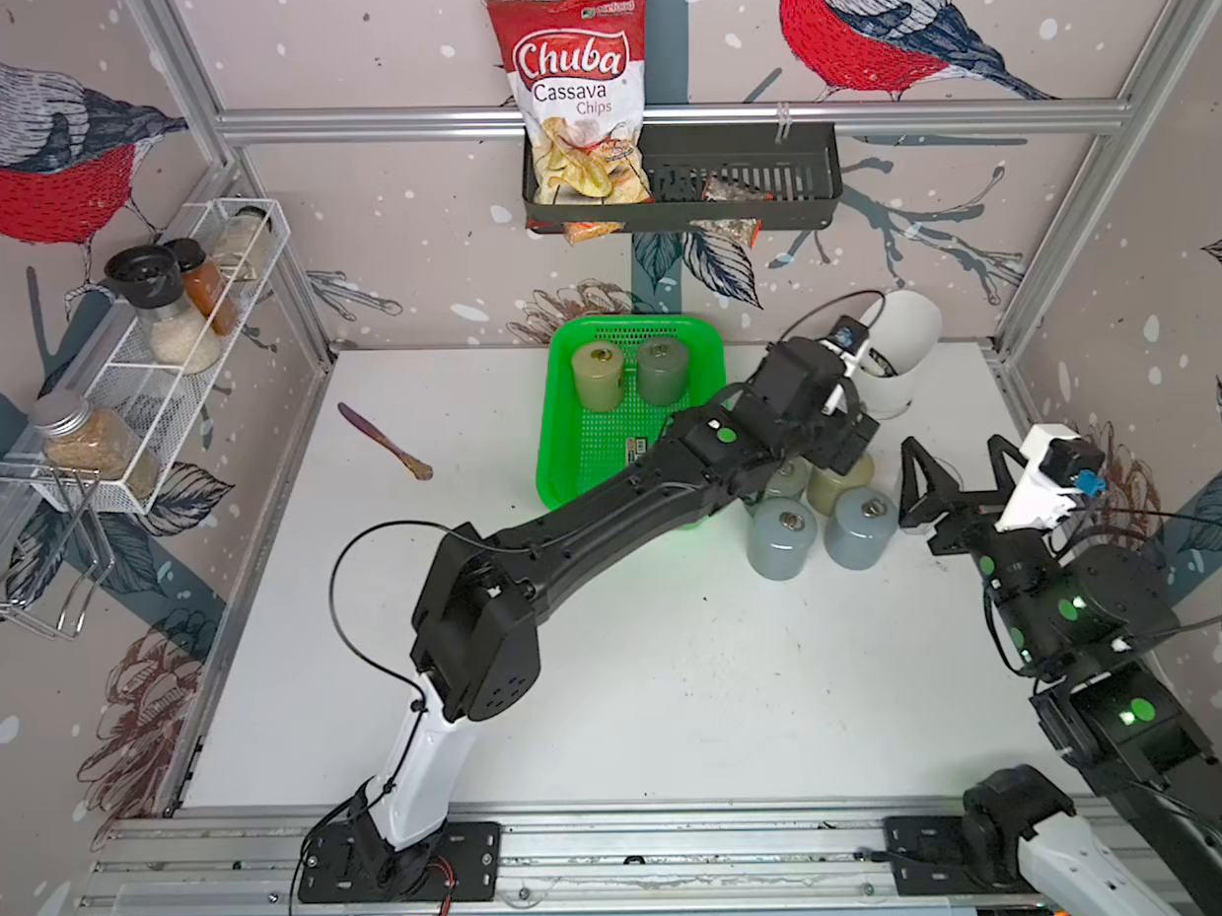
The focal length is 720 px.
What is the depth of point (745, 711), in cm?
84.9
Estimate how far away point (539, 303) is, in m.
1.216
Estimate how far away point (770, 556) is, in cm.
92.3
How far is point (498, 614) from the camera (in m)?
0.477
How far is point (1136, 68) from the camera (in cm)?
90.8
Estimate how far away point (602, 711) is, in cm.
85.5
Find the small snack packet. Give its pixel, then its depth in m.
(722, 190), 0.925 m
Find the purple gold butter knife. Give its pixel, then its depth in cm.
(421, 470), 106.9 cm
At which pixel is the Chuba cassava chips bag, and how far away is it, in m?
(581, 116), 0.852 m
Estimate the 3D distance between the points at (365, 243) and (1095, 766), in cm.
109.0
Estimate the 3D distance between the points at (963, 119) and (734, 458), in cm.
65.9
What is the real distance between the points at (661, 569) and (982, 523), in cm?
47.0
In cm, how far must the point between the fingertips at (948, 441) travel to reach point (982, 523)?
10.9
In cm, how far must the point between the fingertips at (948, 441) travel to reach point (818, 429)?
11.9
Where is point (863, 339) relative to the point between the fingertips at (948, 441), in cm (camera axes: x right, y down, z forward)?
-7.0, -9.7, 2.7
